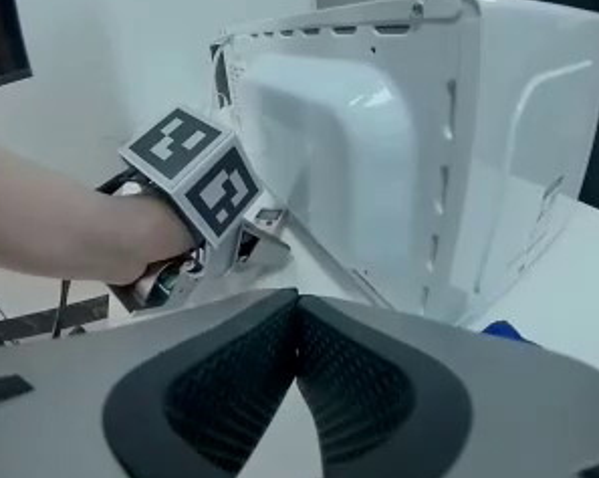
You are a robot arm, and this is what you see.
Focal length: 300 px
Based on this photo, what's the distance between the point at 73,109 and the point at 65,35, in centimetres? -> 23.0 centimetres
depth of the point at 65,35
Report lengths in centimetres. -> 62.7 centimetres
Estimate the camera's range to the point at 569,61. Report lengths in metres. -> 0.143 metres
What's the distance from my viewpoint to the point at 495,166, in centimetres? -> 14.5 centimetres
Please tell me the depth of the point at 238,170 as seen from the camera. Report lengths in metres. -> 0.214 metres
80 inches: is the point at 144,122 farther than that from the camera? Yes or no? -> no
